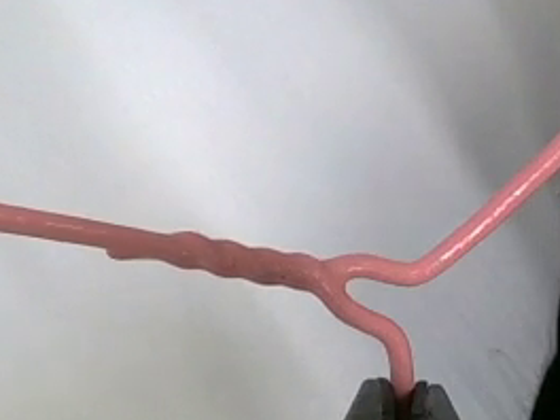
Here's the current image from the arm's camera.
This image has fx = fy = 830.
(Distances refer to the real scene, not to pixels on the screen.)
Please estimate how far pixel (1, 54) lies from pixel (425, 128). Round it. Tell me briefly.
7 inches

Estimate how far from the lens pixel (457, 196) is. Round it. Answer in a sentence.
The depth is 12 inches.

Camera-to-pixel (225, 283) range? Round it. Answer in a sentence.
It's roughly 12 inches from the lens.

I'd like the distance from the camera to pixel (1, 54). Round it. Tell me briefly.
About 14 inches.

